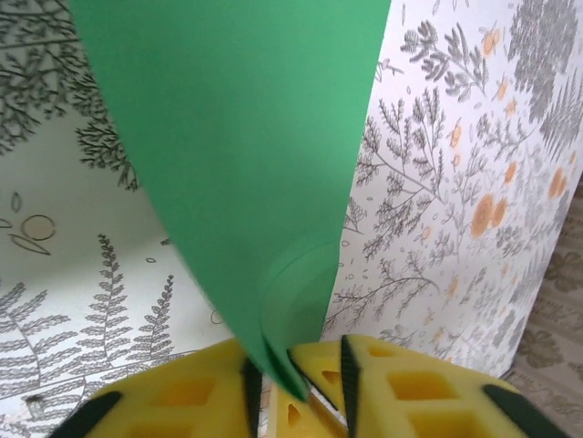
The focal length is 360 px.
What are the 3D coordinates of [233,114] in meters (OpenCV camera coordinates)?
(-0.020, -0.034, 0.114)

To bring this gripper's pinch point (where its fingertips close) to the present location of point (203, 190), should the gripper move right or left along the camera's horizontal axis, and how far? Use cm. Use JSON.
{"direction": "left", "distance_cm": 3.1}

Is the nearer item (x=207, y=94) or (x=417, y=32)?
(x=207, y=94)

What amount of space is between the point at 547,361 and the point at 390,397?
0.692 meters

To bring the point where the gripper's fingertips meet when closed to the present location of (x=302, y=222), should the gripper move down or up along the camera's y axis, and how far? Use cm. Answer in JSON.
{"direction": "up", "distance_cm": 3.3}

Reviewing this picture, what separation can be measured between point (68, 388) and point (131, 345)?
0.021 m

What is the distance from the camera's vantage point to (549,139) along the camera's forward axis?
1.232 ft

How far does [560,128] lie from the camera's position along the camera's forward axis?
0.393m

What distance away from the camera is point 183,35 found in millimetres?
99

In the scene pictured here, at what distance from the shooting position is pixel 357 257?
19.9cm

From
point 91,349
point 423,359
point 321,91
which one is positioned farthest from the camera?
point 321,91

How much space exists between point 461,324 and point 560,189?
268 millimetres

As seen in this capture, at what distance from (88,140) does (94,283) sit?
43 mm

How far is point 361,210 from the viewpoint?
189mm

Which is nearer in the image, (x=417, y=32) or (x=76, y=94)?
(x=76, y=94)

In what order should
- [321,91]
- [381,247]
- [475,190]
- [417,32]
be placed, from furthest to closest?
[475,190]
[381,247]
[417,32]
[321,91]

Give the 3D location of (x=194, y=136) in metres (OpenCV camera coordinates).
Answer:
(-0.030, -0.025, 0.107)

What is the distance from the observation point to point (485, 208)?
1.016 ft

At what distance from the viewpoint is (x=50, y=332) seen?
0.104m

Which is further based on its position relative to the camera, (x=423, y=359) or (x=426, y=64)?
(x=426, y=64)

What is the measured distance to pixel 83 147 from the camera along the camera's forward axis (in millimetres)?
97

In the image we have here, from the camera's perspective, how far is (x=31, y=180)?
91mm

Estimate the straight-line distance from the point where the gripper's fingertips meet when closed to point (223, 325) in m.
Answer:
0.064

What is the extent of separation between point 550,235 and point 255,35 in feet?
1.846

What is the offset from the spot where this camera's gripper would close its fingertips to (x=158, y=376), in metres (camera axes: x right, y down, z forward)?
(-0.028, -0.004, -0.025)

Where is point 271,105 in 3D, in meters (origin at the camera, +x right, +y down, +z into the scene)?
(-0.008, -0.040, 0.123)

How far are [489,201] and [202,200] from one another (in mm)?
281
